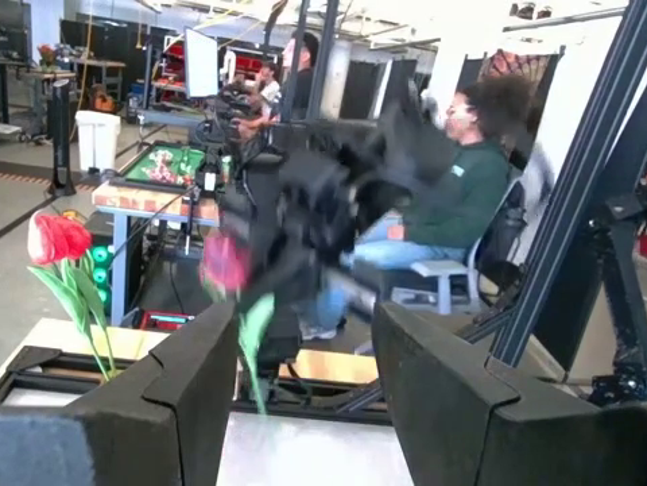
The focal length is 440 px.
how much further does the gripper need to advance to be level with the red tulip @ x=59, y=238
~29.2 cm
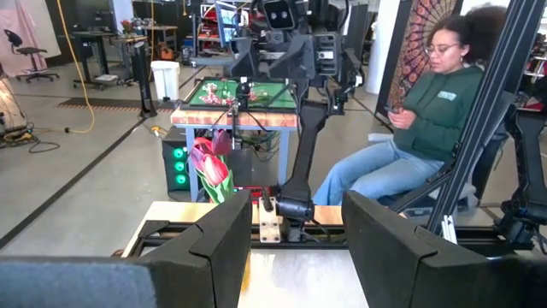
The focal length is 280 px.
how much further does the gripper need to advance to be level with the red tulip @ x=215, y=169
~27.1 cm
